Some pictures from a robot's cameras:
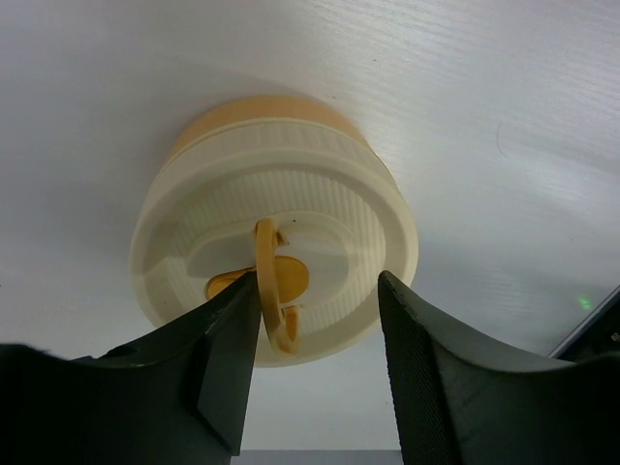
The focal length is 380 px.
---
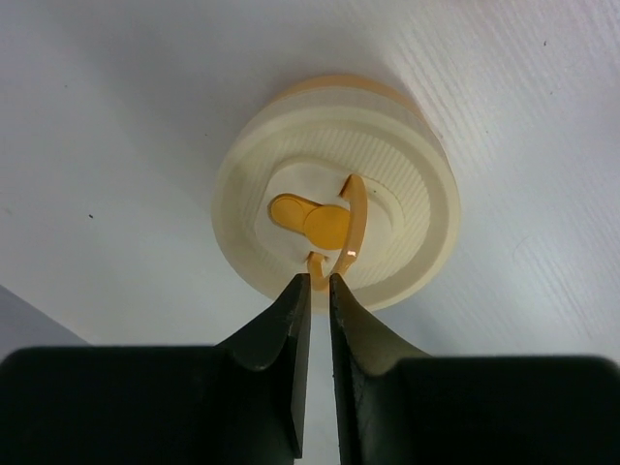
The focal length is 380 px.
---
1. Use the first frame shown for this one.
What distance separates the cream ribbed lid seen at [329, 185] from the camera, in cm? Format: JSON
{"value_cm": 14.1}
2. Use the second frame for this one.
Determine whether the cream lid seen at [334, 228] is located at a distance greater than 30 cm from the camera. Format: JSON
{"value": false}
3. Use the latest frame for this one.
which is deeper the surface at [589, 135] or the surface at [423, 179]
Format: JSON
{"value": "surface at [589, 135]"}
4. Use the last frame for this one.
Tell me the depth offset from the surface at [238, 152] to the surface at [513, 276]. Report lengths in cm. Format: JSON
{"value_cm": 9.5}
